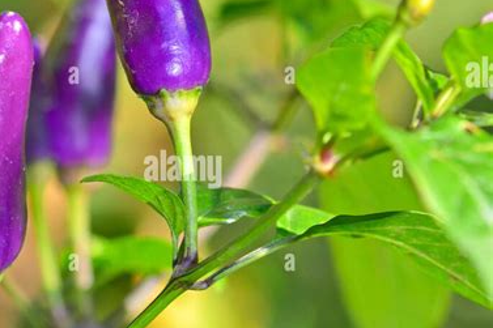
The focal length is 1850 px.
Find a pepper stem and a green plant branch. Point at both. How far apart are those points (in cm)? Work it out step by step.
Pepper stem: pixel (182, 147), depth ≈ 21.4 cm
Green plant branch: pixel (157, 310), depth ≈ 20.1 cm
Offset across the image ≈ 1.8 cm
Depth offset = 21.4 − 20.1 = 1.3 cm
Total distance = √(offset across the image² + depth offset²) = √(1.8² + 1.3²) = 2.2 cm
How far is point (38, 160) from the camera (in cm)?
27.7
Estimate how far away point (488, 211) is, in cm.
17.8
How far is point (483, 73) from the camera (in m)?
0.202
